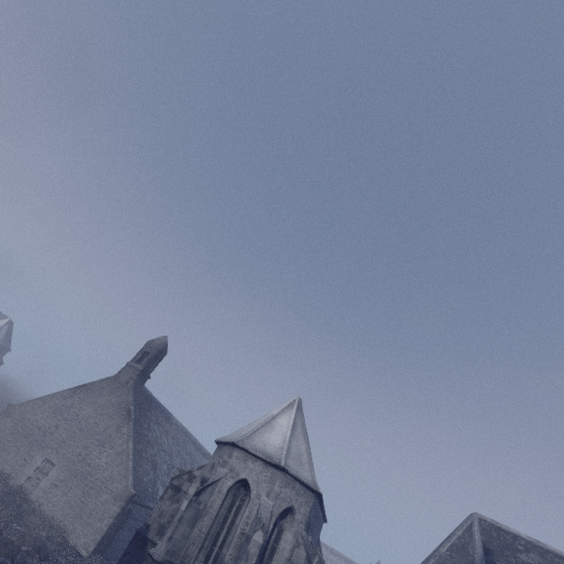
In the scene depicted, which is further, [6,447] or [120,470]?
[6,447]

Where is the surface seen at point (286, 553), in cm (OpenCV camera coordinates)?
(21, 1272, 1364)

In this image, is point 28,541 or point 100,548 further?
point 100,548

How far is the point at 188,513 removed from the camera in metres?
13.3

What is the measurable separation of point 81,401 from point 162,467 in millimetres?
8152

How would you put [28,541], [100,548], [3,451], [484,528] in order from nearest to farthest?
[28,541] < [100,548] < [484,528] < [3,451]

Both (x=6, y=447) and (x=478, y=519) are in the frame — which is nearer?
(x=478, y=519)

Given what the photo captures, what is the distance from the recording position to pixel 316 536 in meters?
20.0

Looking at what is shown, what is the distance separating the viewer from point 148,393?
26115mm

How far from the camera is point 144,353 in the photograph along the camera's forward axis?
83.7 feet

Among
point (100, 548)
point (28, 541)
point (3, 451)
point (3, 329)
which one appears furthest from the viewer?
point (3, 329)

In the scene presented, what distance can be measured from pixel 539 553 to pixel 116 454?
2609cm

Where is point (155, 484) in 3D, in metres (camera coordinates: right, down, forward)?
(-9.19, 14.79, 21.33)

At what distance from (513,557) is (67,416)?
29.8 metres

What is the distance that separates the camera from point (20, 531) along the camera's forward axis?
12357mm

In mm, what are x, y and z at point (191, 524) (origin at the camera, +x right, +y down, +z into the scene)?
(-4117, 11108, 13353)

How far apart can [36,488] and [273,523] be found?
1604 cm

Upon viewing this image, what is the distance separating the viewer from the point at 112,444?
19827 millimetres

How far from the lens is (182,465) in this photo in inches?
1085

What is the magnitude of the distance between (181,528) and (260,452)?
15.0ft

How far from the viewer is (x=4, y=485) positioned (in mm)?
16942

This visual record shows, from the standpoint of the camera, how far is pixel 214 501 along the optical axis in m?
14.1

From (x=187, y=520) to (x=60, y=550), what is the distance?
240 inches
